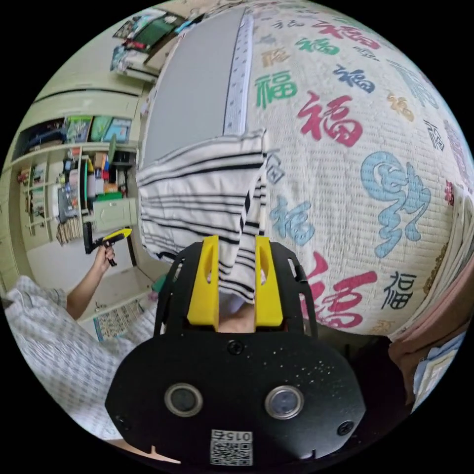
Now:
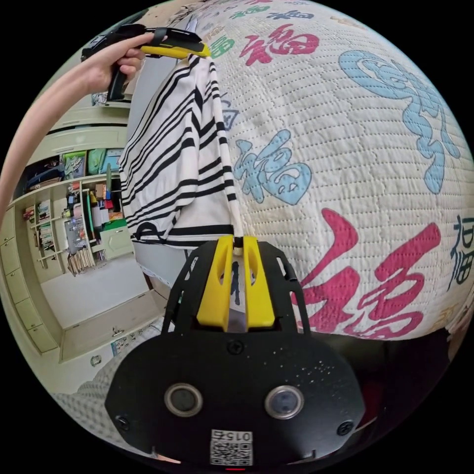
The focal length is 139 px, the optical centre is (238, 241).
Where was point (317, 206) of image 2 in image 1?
[312, 249]
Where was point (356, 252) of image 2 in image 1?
[325, 274]
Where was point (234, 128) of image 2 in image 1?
[278, 185]
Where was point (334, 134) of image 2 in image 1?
[333, 214]
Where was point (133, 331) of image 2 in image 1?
[115, 307]
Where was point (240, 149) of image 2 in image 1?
[279, 202]
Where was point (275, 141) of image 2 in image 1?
[301, 206]
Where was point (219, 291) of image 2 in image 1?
moved
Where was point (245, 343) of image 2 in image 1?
on the gripper
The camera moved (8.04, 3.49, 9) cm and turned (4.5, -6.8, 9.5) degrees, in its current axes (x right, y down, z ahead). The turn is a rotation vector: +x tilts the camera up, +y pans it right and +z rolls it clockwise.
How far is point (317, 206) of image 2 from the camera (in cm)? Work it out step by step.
In image 1: (312, 249)
Lens distortion: too large to triangulate
Depth: about 10.4 cm
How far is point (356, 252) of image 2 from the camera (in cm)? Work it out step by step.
In image 1: (325, 274)
Lens distortion: too large to triangulate
Depth: about 9.2 cm
